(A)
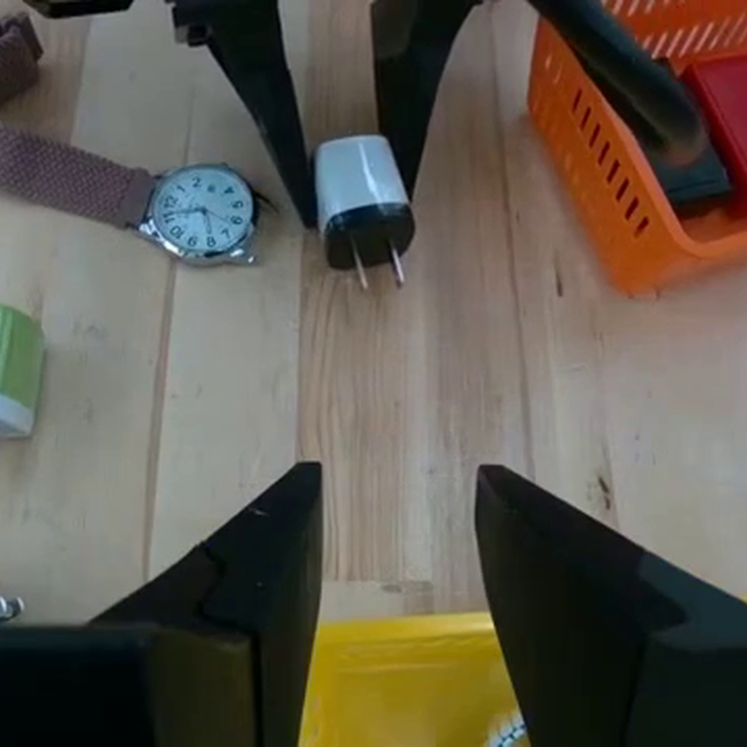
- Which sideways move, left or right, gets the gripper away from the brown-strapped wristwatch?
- right
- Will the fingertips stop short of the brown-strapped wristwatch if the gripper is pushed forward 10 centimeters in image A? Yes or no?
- yes
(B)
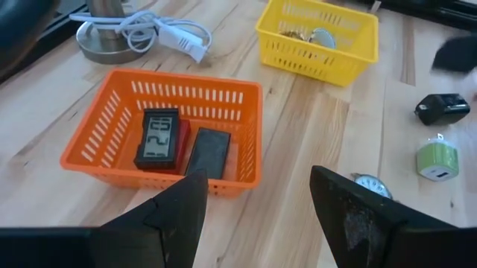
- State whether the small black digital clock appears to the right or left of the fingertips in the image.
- left
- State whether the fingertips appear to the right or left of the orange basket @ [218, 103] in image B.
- right
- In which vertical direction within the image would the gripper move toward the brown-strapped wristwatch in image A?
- up
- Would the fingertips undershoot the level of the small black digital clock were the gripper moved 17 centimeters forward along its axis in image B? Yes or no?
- no
